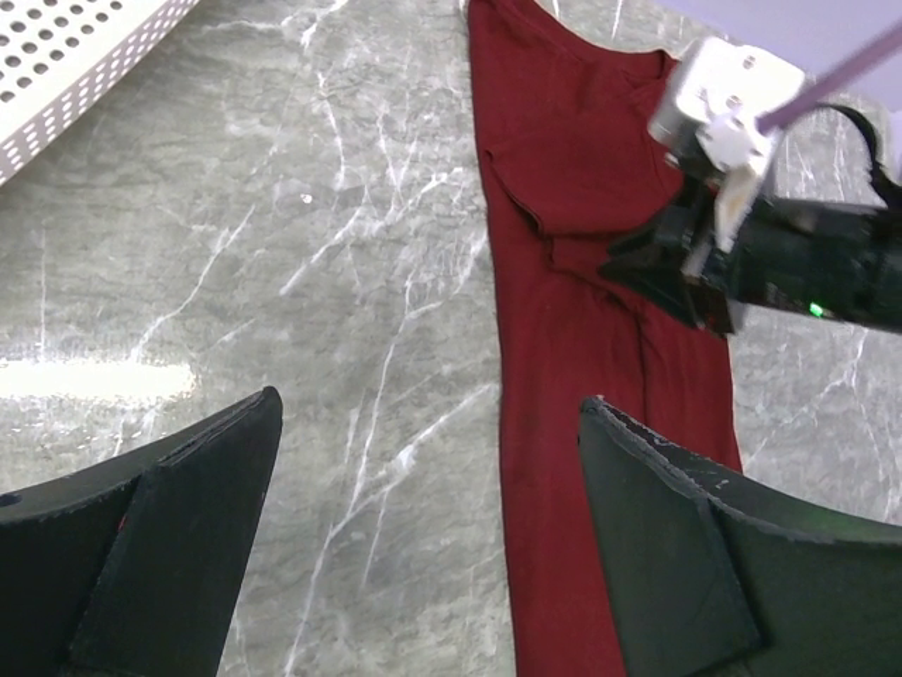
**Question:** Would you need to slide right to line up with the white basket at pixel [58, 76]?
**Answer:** no

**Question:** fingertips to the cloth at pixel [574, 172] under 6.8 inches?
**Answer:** no

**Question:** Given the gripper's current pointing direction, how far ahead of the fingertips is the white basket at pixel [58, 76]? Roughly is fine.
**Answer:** approx. 6 inches

